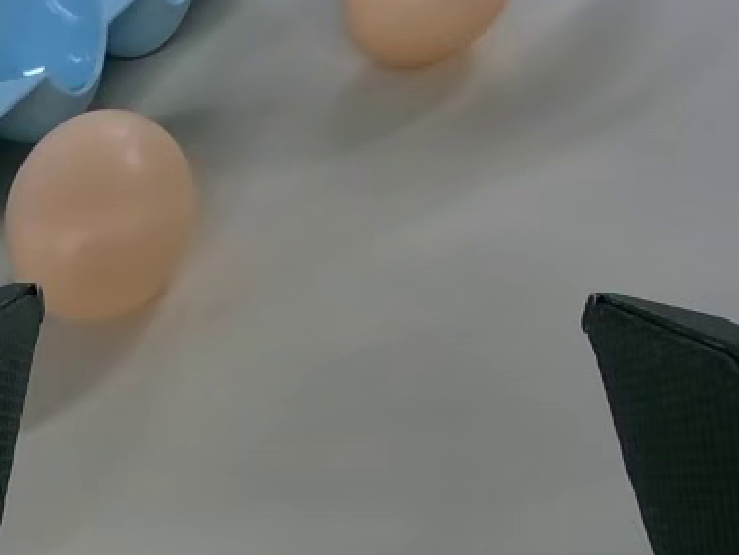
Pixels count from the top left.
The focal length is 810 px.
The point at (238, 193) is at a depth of 8.8 in.
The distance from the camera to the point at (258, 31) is 10.9 in.
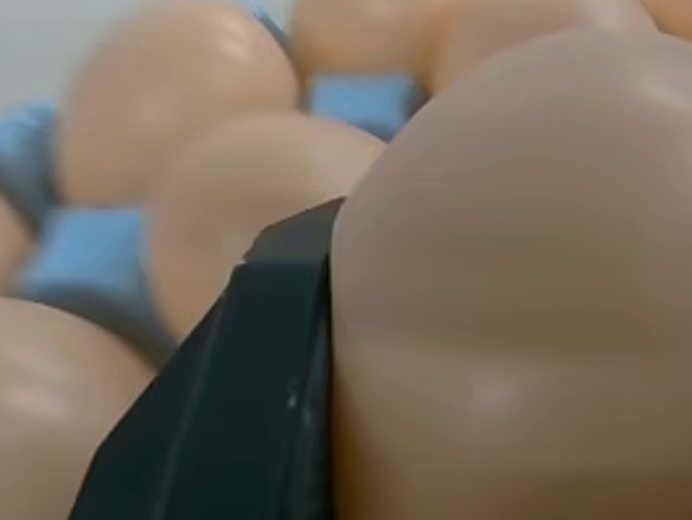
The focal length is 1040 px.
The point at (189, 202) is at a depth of 5.3 in.
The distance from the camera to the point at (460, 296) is 2.7 in.
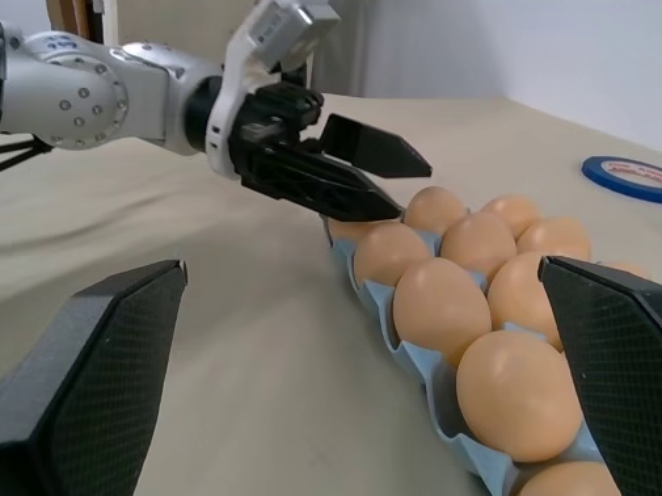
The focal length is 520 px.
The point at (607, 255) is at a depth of 15.2 in.
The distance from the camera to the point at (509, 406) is 6.8 in.
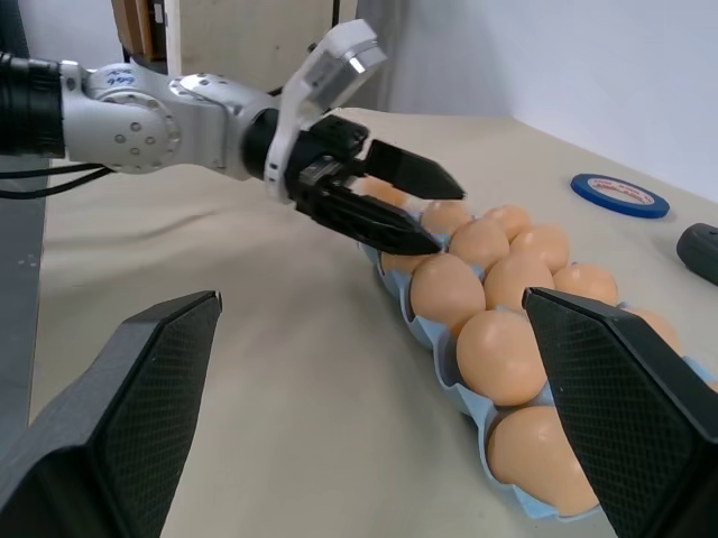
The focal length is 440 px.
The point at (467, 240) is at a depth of 11.9 in.
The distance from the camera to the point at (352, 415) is 8.6 in.
